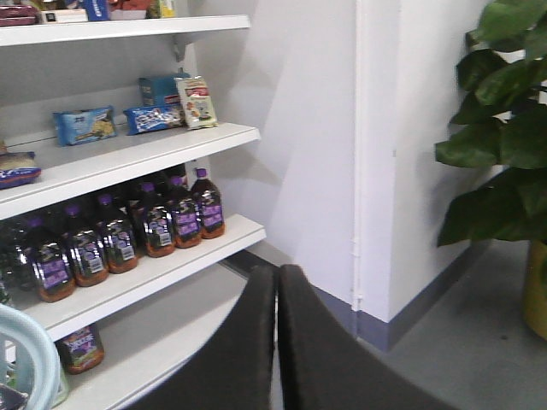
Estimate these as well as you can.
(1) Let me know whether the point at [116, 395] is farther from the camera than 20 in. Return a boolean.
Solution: true
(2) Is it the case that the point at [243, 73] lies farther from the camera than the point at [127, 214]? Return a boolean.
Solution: true
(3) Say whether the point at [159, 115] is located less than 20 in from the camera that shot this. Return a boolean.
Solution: false
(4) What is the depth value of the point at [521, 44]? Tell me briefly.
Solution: Seen from the camera, the point at [521, 44] lies at a depth of 40.4 in.
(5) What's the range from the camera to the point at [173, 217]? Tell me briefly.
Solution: From where the picture was taken, the point at [173, 217] is about 45.3 in away.
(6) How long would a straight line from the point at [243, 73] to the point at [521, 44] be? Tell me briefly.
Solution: The estimated distance from the point at [521, 44] to the point at [243, 73] is 32.0 in.
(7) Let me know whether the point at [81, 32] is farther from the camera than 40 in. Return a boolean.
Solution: false
